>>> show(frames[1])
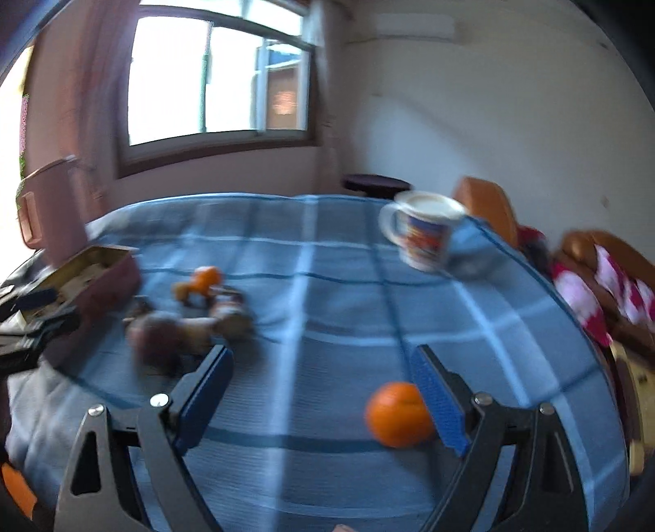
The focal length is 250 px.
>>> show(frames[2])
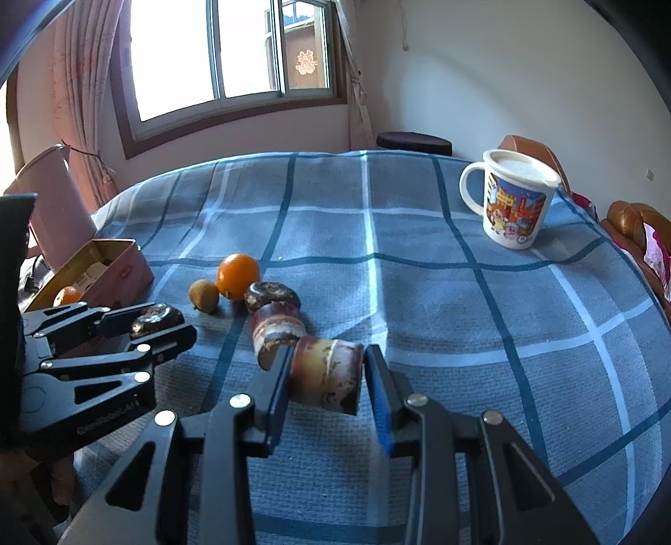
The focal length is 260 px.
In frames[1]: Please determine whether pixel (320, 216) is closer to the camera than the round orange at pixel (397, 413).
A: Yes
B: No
B
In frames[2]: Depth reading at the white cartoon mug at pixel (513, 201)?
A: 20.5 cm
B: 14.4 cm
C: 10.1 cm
A
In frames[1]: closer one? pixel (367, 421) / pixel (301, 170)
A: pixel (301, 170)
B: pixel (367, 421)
B
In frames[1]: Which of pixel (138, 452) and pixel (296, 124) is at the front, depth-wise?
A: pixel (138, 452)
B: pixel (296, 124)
A
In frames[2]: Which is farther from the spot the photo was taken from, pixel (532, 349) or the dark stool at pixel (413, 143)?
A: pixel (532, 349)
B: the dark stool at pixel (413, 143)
B
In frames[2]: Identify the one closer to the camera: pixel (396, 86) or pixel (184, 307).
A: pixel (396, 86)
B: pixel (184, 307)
B
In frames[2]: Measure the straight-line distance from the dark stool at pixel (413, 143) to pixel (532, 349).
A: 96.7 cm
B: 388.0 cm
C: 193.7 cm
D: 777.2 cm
C
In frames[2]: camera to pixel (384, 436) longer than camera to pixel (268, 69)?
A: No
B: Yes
A
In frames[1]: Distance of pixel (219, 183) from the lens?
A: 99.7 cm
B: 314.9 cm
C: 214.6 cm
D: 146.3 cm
D
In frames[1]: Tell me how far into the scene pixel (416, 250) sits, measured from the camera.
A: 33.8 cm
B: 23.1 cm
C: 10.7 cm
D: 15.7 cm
A
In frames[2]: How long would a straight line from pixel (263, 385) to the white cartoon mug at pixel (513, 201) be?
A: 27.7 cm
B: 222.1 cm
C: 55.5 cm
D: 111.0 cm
A
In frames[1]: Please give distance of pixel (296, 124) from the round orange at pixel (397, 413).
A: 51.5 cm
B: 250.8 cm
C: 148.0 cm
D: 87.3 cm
B
